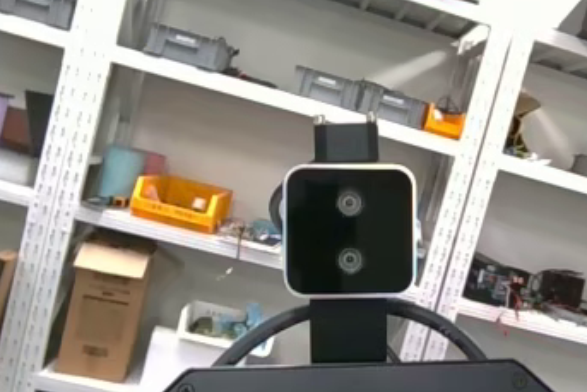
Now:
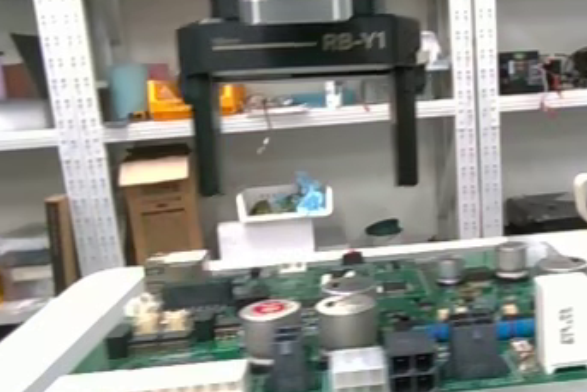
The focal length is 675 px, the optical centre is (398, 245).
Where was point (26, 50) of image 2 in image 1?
[34, 106]
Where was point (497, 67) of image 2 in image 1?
[467, 271]
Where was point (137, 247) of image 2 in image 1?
[67, 324]
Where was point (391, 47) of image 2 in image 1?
out of view
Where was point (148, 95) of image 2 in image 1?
[134, 187]
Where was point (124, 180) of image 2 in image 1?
[79, 261]
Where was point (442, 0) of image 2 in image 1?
[438, 193]
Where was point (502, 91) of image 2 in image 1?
[465, 294]
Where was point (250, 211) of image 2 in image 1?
[191, 325]
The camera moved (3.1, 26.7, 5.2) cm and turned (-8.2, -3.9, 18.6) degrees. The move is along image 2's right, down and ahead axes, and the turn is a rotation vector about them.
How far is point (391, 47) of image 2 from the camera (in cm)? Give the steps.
In image 1: out of view, so can't triangulate
Depth by eye ≈ 30.4 cm
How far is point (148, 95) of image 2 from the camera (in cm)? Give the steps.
In image 1: (134, 187)
Lens distortion: small
Corrected for the turn = (134, 187) rotated by (8.2, 3.9, -18.6) degrees = (162, 172)
Shift in y = 172 - 95 = 77 px
Pixels from centre = 172 - 245 = -73 px
Depth = (focal length × move down - pixels from centre × move ahead) / shift = (675 × 26.7 - (-73) × 5.2) / 77 = (18022.5 - (-379.6)) / 77 = 18402.1 / 77 = 239.0 cm
